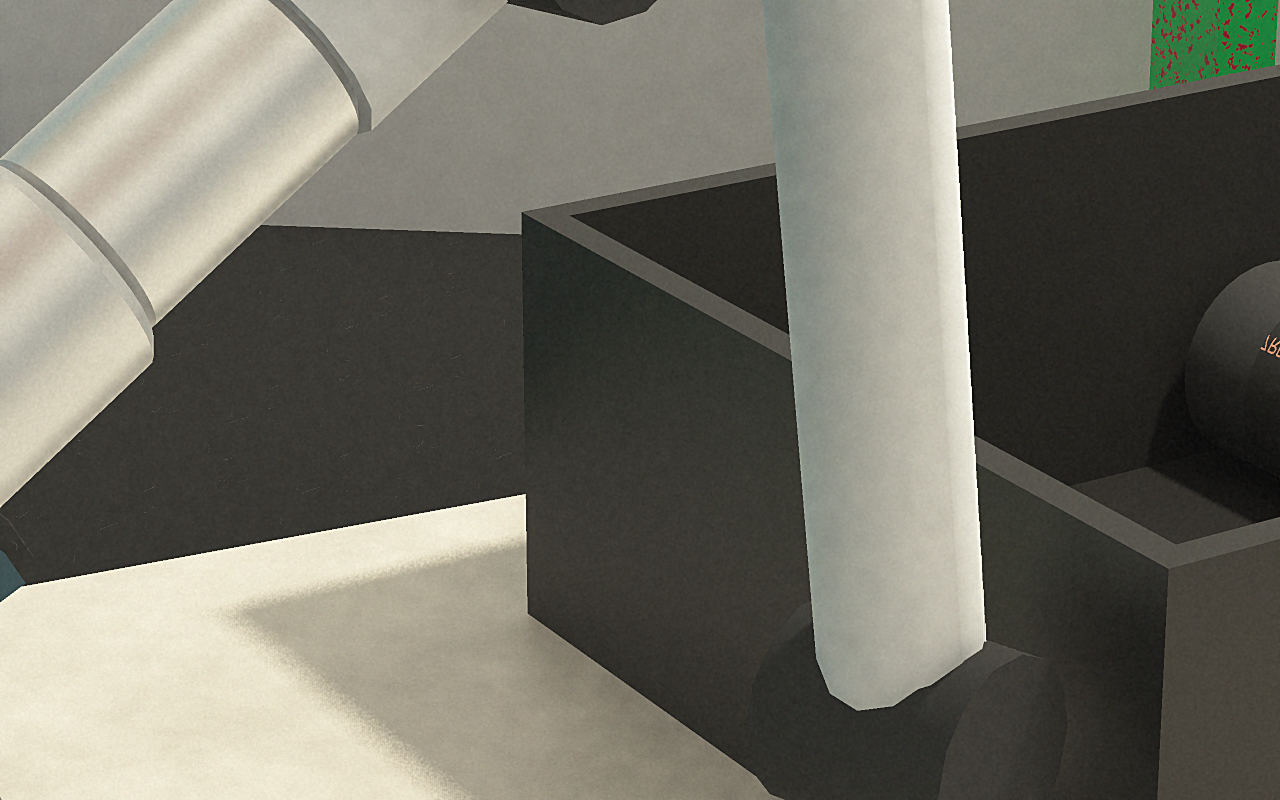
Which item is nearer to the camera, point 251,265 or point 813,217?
point 813,217

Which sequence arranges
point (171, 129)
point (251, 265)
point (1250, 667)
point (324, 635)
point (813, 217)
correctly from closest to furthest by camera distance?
point (171, 129)
point (813, 217)
point (1250, 667)
point (324, 635)
point (251, 265)

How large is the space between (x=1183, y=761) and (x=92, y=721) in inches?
18.07

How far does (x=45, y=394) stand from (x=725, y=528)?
24.31 inches

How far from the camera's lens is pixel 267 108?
0.87m

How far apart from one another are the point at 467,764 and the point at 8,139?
280.3 cm

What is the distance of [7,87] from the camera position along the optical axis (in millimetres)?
4153

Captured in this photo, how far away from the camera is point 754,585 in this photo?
1.43 metres

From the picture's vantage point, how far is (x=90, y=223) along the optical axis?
33.54 inches

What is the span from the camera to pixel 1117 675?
124.6 cm

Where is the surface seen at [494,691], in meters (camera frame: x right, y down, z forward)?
(-0.056, 0.112, 1.525)

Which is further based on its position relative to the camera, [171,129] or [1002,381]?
[1002,381]

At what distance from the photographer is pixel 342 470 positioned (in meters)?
3.54

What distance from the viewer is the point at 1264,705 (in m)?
1.25

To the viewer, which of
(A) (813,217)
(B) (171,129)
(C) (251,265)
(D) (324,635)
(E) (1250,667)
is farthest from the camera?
(C) (251,265)

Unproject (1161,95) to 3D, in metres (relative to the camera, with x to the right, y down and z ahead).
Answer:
(0.220, -0.128, 1.669)

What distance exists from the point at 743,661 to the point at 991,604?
0.17 meters

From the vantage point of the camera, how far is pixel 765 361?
1.39m

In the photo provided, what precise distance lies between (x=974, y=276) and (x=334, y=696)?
32.7 cm

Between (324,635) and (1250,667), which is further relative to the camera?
(324,635)

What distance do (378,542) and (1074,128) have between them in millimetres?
337

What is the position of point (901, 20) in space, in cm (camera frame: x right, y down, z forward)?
(7.4, -10.7, 111.7)

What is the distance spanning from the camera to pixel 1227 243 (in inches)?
67.30
